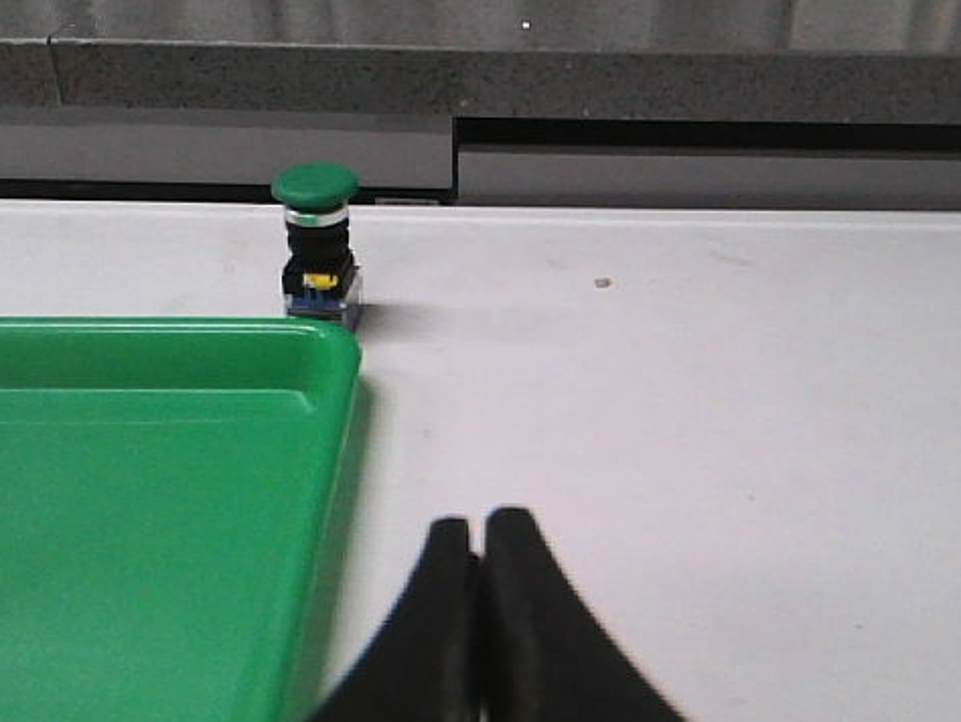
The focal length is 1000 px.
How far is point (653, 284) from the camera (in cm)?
51.8
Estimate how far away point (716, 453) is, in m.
0.401
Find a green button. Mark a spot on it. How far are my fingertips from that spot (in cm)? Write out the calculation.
Where the fingertips would meet: at (499, 591), depth ≈ 11.7 cm
Green button: at (315, 187), depth ≈ 44.0 cm
Ahead = object depth − fingertip depth = 44.0 − 11.7 = 32.3 cm
Right of the fingertips ≈ -7.3 cm
Down from the fingertips ≈ -8.9 cm
Straight-line distance = √(ahead² + right² + down²) = √(32.3² + (-7.3)² + (-8.9)²) = 34.3 cm
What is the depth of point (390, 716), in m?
0.074
